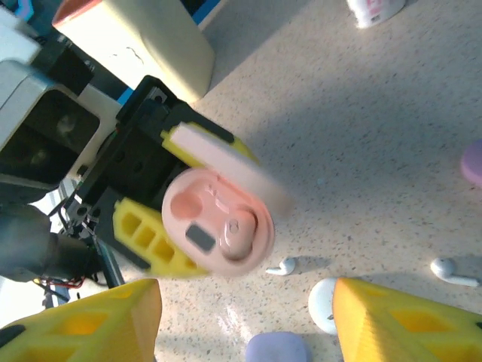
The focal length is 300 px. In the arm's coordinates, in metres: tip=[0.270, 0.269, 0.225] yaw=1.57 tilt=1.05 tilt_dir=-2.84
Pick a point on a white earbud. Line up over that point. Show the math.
White earbud: pixel (442, 268)
Going straight down, the gripper lands at: (357, 329)
Offset right in the picture ≈ 0.077 m
Offset up in the picture ≈ 0.041 m
Picture right, in the arm's axes = (cos(yaw), sin(yaw)) = (cos(1.57), sin(1.57)) = (0.001, 1.000)
Picture up, in the arm's axes = (-sin(yaw), cos(yaw)) = (-1.000, 0.001)
Move = offset right × picture right + offset up × picture up = 0.077 × (0.001, 1.000) + 0.041 × (-1.000, 0.001) = (-0.041, 0.077) m
Target = tip + move = (0.270, 0.269) + (-0.041, 0.077) = (0.229, 0.346) m
Distance to move = √((-0.041)² + 0.077²) = 0.087 m
Lined up before the move (within 0.02 m)? 0.087 ≥ 0.02, so no
